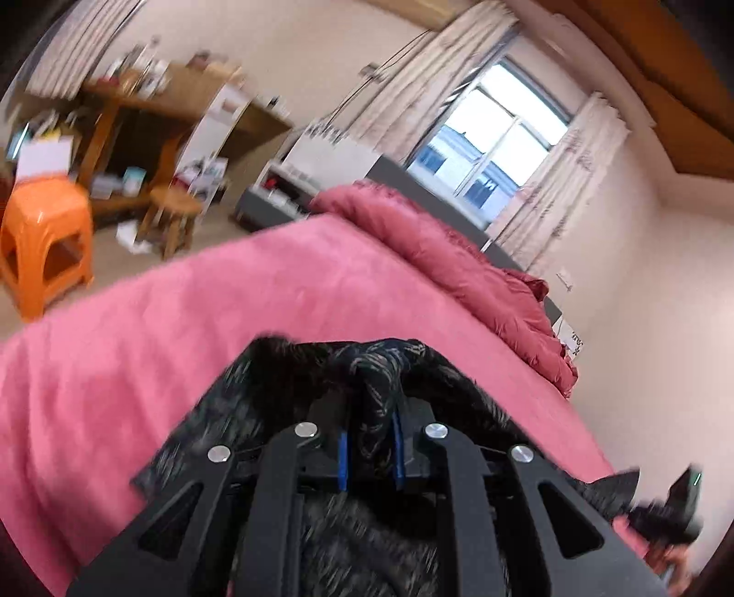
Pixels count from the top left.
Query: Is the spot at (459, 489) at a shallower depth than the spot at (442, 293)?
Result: Yes.
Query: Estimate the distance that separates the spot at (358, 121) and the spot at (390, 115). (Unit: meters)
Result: Roughly 0.22 meters.
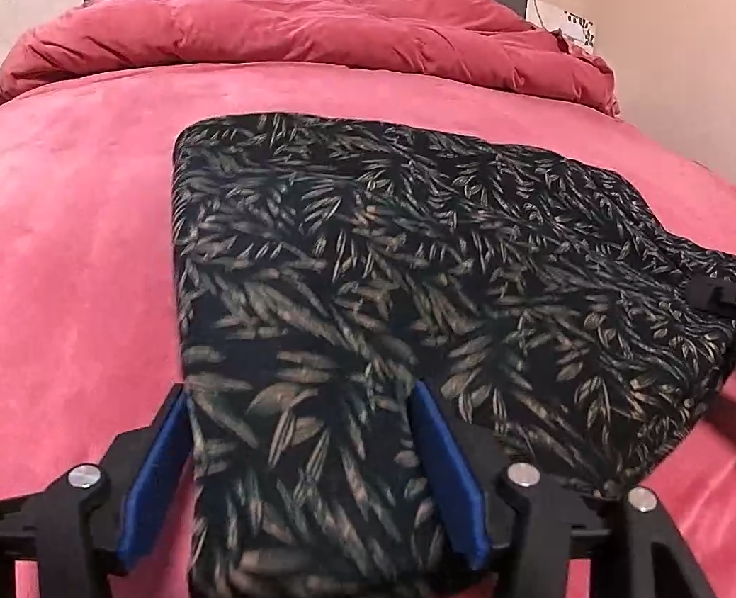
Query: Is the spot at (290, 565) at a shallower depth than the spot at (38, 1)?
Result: Yes.
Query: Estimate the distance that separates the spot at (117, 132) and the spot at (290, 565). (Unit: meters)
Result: Roughly 0.44 meters.
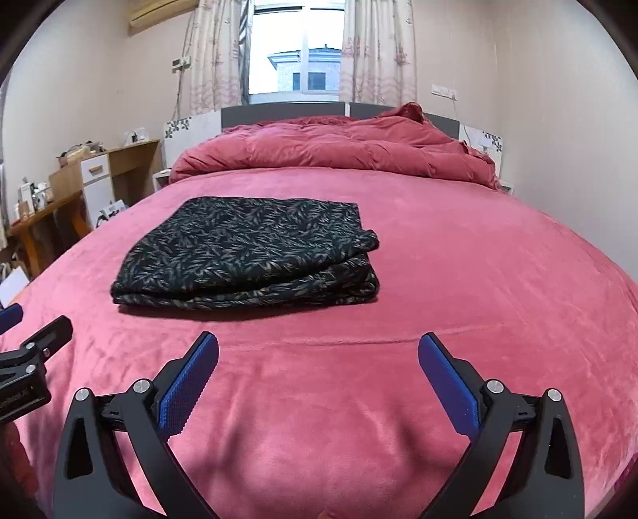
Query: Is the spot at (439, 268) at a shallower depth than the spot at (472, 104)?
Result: Yes.
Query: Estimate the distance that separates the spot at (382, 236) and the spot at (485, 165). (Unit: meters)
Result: Roughly 1.08 meters.
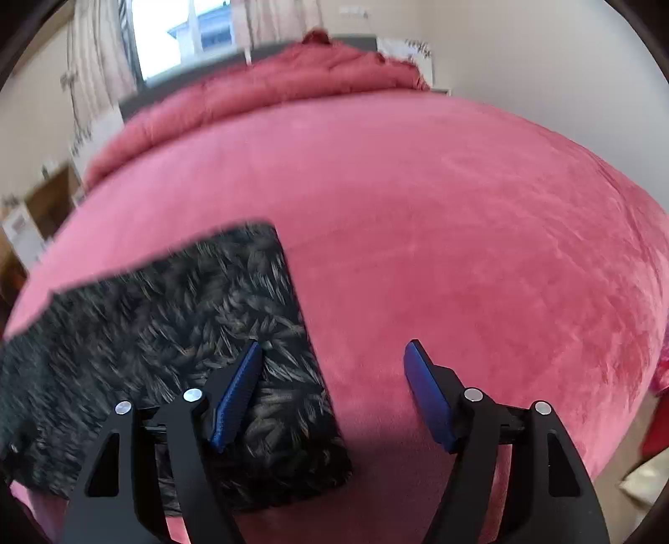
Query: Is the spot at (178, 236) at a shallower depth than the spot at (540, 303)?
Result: No.
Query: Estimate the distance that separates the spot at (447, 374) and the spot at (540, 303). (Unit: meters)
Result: Roughly 0.11 meters.
